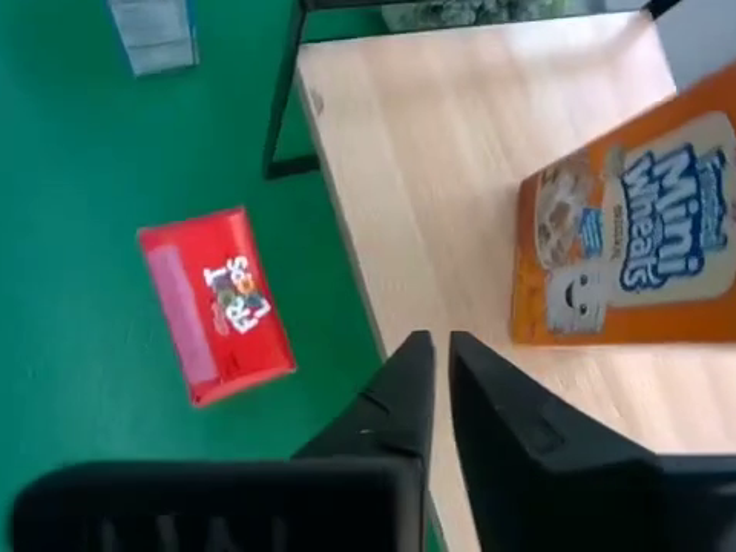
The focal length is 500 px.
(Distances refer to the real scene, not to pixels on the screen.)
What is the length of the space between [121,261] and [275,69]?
16.3 cm

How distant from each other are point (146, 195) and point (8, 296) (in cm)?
9.2

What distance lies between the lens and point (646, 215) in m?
0.14

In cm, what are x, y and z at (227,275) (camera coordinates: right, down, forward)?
(-5.5, 0.0, 20.1)

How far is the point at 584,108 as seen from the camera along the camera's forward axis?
234 millimetres

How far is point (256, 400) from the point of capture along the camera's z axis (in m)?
0.32

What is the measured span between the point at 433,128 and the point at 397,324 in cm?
8.4

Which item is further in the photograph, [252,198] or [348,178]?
[252,198]

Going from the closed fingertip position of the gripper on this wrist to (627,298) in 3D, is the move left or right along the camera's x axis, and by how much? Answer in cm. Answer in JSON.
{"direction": "right", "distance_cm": 6.0}

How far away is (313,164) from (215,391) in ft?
0.64

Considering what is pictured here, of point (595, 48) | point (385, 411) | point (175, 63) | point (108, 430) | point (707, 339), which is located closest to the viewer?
point (385, 411)

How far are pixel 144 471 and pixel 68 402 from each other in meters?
0.30

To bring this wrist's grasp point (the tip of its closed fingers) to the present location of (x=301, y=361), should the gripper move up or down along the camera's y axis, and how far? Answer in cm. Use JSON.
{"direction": "down", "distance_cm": 3.6}

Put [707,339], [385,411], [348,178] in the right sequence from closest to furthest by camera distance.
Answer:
[385,411]
[707,339]
[348,178]

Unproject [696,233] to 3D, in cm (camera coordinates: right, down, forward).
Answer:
(8.7, -1.1, 12.6)

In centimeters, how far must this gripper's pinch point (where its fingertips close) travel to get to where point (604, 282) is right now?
7.7

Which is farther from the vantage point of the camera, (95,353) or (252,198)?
(252,198)

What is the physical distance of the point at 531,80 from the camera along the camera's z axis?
22.8 cm

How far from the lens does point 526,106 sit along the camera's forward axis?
22.5 cm

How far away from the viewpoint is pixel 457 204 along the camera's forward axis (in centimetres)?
20.8

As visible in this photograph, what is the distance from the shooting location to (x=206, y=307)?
0.20m

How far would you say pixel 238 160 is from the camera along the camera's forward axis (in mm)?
334

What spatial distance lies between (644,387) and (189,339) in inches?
7.78

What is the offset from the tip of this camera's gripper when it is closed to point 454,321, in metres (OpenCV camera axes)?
(0.016, 0.000, 0.092)

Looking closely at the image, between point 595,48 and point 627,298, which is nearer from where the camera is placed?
point 627,298

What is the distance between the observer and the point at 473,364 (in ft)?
0.28

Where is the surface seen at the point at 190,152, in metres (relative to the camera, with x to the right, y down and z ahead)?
(-0.112, -0.079, 0.327)
